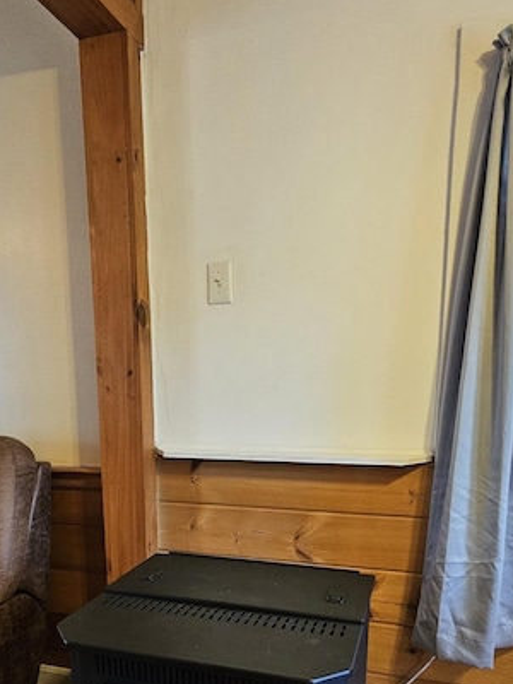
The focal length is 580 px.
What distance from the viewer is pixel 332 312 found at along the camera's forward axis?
5.80 feet

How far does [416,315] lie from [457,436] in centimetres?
37

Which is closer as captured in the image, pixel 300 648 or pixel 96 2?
pixel 300 648

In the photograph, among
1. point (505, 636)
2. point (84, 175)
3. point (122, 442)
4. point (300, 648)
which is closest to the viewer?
point (300, 648)

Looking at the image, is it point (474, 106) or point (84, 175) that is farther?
point (84, 175)

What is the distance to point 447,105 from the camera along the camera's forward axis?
175cm

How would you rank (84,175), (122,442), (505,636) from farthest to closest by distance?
(84,175)
(122,442)
(505,636)

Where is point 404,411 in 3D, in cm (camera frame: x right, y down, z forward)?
(42, 22, 170)

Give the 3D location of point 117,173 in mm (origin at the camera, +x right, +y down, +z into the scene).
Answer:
(-406, -445, 1824)

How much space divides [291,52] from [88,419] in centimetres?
126

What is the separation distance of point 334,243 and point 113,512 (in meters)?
1.04

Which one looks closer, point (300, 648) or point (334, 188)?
point (300, 648)

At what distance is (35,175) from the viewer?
84.0 inches

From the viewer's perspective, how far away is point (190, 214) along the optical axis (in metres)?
1.90

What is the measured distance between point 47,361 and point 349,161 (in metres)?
1.17

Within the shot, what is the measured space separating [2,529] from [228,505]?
70cm

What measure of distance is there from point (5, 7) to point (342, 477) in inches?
73.9

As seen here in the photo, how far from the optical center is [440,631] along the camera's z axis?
148cm

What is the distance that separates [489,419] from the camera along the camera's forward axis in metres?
1.55

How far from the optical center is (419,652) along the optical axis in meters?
1.63

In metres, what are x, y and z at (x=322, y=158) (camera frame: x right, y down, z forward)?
(0.17, -0.47, 1.81)

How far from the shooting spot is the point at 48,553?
1.75 m

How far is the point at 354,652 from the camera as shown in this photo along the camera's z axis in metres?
0.91
